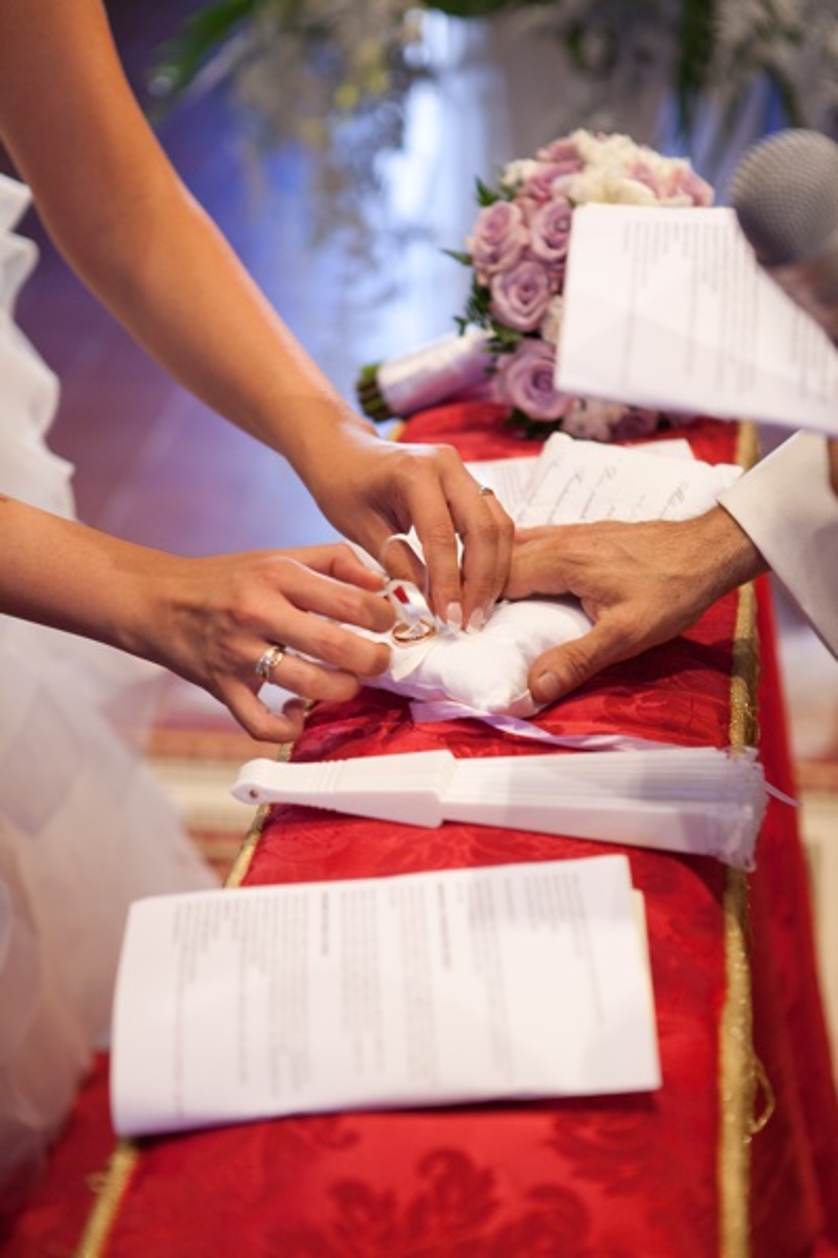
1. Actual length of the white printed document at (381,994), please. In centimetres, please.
21.0 centimetres, roughly.
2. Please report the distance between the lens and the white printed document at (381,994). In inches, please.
It's roughly 33.1 inches from the lens.
